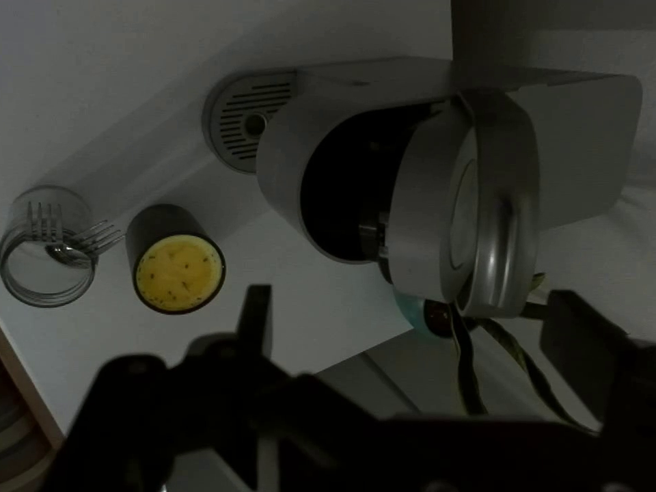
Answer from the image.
Q: From this vantage point, how far off is the spot at pixel <512, 69>? (in mm) Leave out the unit.
A: 443
Q: The spot at pixel <499, 111> — depth? (in mm) Leave out the unit.
A: 276
Q: what is distance of the spot at pixel <212, 236> to the camera
(in mm) Leave out the unit.
A: 599
